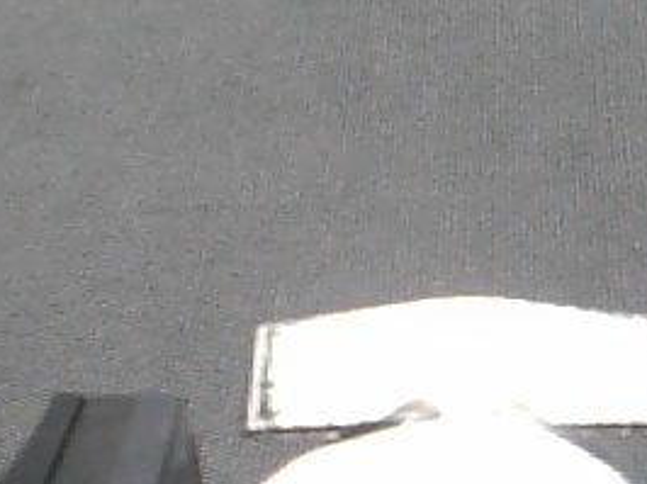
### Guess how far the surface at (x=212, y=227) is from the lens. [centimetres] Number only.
41.8

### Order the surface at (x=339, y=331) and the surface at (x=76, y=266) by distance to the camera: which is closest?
surface at (x=339, y=331)

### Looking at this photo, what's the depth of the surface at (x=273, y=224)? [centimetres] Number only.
41.6

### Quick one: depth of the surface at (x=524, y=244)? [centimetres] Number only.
39.8

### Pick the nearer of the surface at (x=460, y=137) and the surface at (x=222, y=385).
surface at (x=222, y=385)

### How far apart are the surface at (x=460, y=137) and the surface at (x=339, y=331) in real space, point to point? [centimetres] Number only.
25.8

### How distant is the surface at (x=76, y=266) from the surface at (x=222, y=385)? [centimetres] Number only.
7.3

